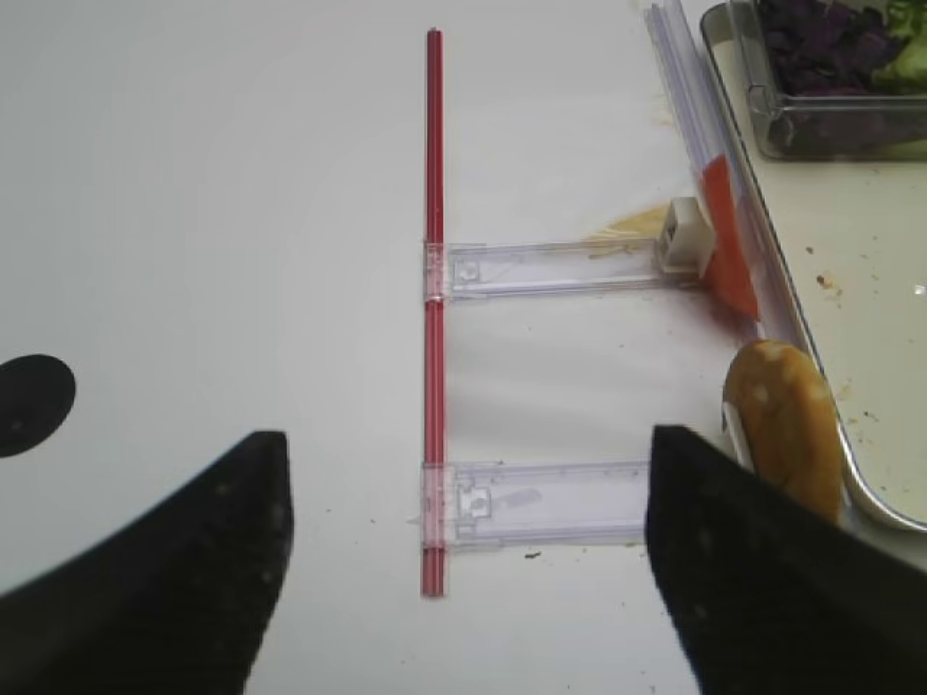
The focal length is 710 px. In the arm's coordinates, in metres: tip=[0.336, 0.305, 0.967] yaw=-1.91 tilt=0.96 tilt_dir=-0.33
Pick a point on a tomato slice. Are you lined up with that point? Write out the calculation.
Tomato slice: pixel (727, 254)
Going straight down, the gripper lands at: (476, 663)
Gap right in the picture ≈ 0.129 m
Gap up in the picture ≈ 0.174 m
Picture right, in the arm's axes = (cos(yaw), sin(yaw)) = (cos(-1.91), sin(-1.91)) = (-0.333, -0.943)
Picture up, in the arm's axes = (-sin(yaw), cos(yaw)) = (0.943, -0.333)
Move = gap right · picture right + gap up · picture up = 0.129 · (-0.333, -0.943) + 0.174 · (0.943, -0.333) = (0.121, -0.180) m
Target = tip + move = (0.336, 0.305) + (0.121, -0.180) = (0.457, 0.125) m
Length of the move = √(0.121² + (-0.180)²) = 0.217 m
Lined up (within 0.02 m)? 0.217 ≥ 0.02, so no
